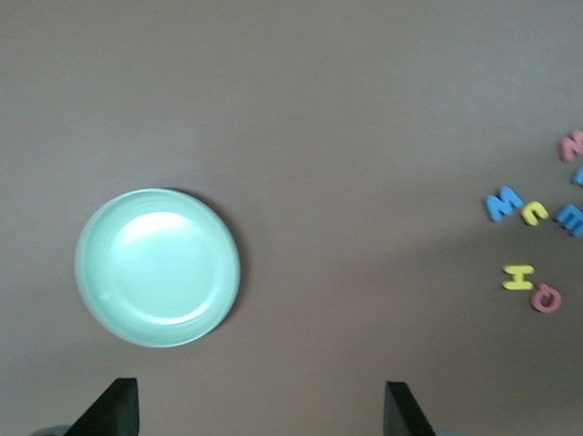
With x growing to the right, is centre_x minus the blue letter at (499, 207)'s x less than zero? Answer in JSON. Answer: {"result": "yes"}
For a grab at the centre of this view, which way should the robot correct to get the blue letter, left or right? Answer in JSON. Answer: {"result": "right"}
